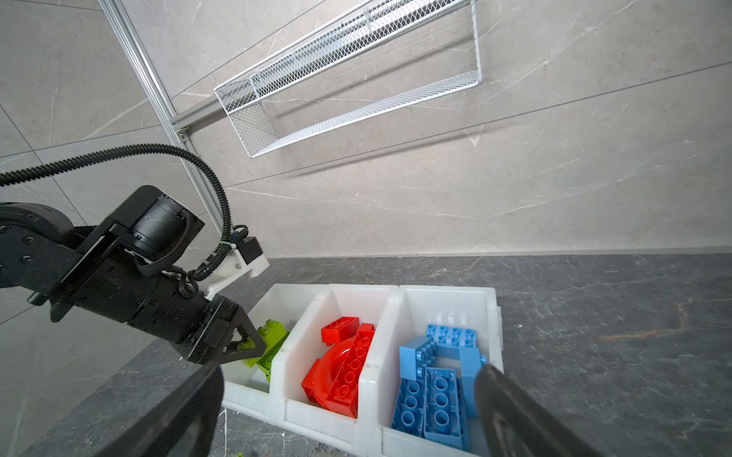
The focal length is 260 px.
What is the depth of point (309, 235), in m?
0.715
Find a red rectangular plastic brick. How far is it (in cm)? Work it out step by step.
Position in the image: (339, 330)
Endpoints: (321, 338), (358, 321)
Size in the image = √((358 − 321)² + (338 − 321)²) = 41 px
Actual size ≈ 6.3 cm
Depth = focal length × actual size ÷ size in the image = 260 × 6.3 ÷ 41 = 40.0 cm
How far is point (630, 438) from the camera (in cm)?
22.5
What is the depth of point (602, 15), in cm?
32.6
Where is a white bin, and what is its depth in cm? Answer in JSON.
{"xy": [400, 308], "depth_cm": 32.9}
